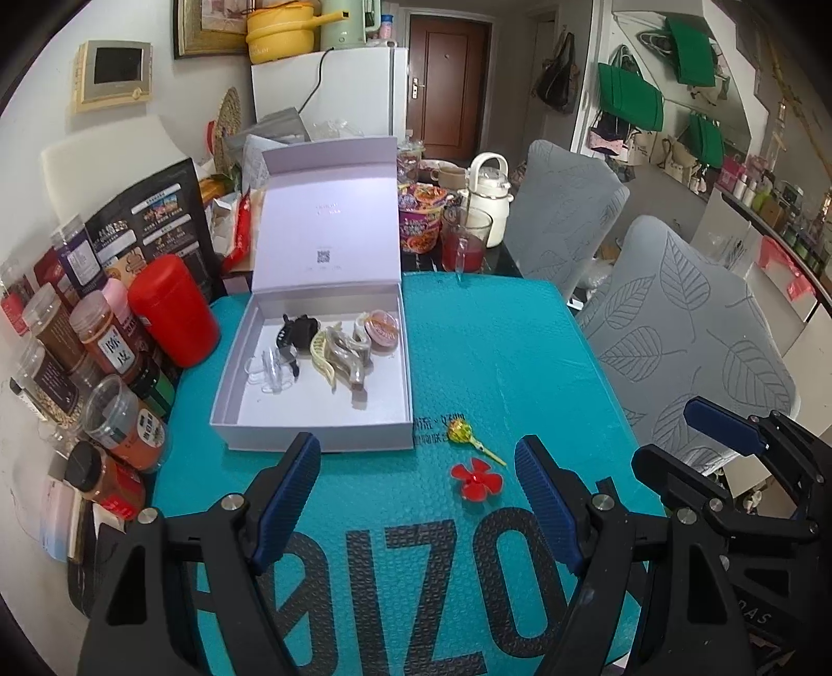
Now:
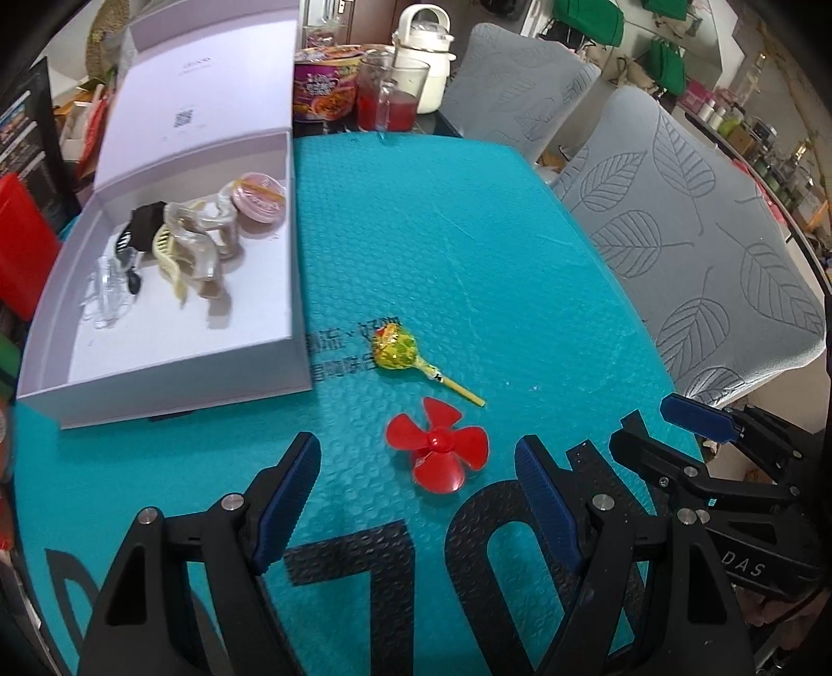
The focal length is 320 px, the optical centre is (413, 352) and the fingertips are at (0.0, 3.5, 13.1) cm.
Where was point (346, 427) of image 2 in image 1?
[430, 469]
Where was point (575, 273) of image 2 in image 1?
[581, 385]
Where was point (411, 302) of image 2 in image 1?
[471, 405]
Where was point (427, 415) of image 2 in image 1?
[472, 466]
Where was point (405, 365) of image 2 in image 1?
[464, 440]
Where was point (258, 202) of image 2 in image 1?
[382, 333]
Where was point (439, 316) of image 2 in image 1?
[486, 415]
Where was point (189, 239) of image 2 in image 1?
[343, 355]
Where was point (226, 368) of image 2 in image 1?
[367, 434]
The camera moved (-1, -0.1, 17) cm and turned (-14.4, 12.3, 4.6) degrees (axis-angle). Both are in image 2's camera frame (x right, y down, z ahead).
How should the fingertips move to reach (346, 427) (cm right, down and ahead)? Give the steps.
In image 1: (430, 469)
Lens distortion: too large to triangulate
Estimated depth ≈ 17.5 cm
Right of the camera ≈ -3.8 cm
Down from the camera ≈ 4.3 cm
From the fingertips = (right, down, depth) - fingertips = (-3.8, 4.3, 17.5) - (0.0, 3.5, 13.1) = (-3.8, 0.8, 4.4) cm
Between the fingers? no
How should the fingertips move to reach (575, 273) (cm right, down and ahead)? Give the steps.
In image 1: (581, 385)
Lens distortion: too large to triangulate
Estimated depth ≈ 26.4 cm
Right of the camera ≈ 15.0 cm
Down from the camera ≈ -7.3 cm
From the fingertips = (right, down, depth) - fingertips = (15.0, -7.3, 26.4) - (0.0, 3.5, 13.1) = (15.0, -10.8, 13.3) cm
Between the fingers? no
